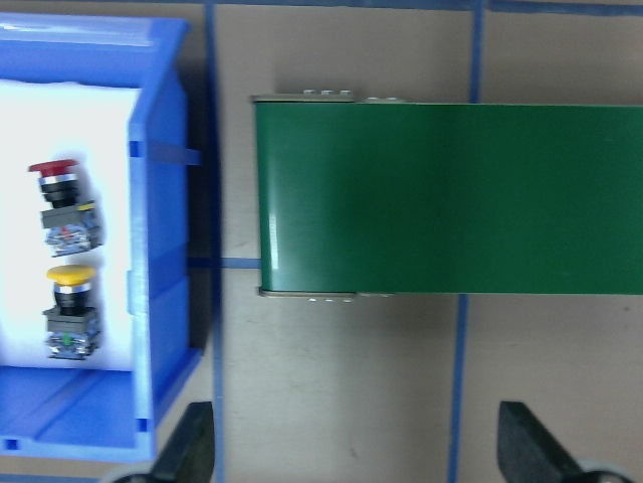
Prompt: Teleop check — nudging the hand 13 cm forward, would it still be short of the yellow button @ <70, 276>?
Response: Yes.

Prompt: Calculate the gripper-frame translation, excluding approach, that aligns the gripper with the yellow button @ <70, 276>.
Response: Left 22.8 cm and up 0.3 cm.

